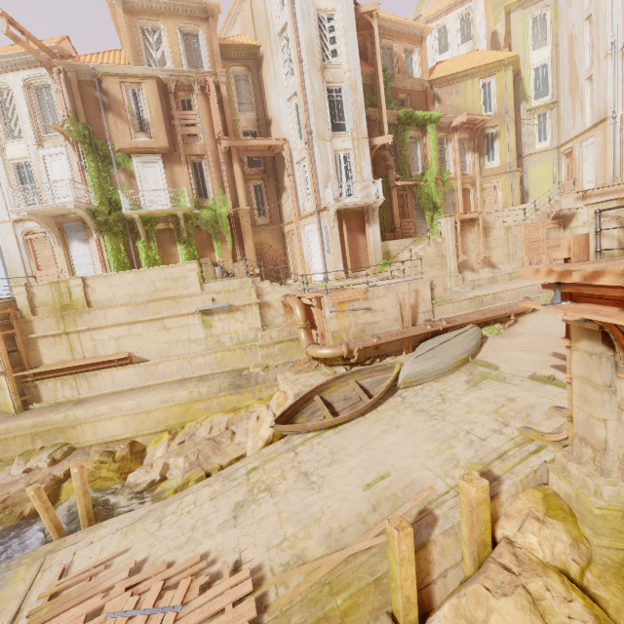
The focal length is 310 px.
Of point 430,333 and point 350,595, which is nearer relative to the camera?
point 350,595

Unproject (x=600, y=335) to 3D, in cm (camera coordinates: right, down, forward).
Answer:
(514, 43, 556)

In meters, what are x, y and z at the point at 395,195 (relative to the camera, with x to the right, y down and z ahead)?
(5.88, -8.22, 22.02)

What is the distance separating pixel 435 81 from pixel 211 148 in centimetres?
1963

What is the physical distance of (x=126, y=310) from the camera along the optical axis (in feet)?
49.3

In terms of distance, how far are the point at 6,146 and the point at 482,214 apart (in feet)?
93.3

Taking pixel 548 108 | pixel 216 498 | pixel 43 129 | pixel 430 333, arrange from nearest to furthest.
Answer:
pixel 216 498, pixel 430 333, pixel 43 129, pixel 548 108

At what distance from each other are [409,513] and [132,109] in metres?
23.8

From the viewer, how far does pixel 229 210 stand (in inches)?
814

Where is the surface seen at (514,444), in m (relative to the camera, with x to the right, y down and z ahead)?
(5.16, 3.37, 7.96)

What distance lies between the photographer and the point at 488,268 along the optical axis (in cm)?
2027

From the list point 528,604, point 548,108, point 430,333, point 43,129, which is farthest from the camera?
point 548,108

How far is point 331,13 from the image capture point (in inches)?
719

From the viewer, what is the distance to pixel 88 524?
10203 mm

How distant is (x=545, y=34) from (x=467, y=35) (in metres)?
9.50

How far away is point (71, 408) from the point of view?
13.8m

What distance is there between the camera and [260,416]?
12797 millimetres

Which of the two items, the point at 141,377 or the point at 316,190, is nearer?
the point at 141,377

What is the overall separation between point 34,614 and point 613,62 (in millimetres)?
37295

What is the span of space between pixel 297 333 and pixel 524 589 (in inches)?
478

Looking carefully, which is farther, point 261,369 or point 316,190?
point 316,190

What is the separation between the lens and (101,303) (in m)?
14.9

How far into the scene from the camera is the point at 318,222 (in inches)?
754
